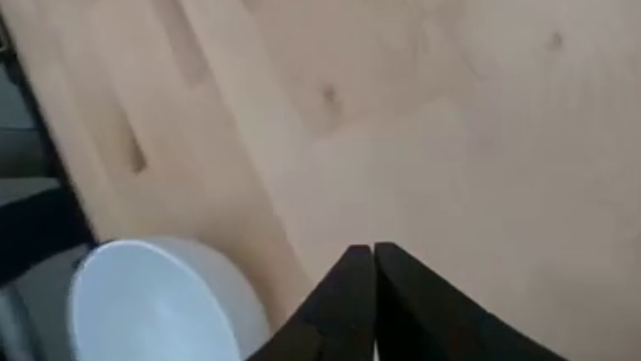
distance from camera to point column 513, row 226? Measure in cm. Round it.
30cm
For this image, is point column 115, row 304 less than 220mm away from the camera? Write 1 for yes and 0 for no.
0
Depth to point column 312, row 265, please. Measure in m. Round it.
0.36m
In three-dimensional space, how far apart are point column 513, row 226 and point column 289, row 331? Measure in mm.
254mm
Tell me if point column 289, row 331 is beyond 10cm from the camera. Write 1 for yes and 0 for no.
0
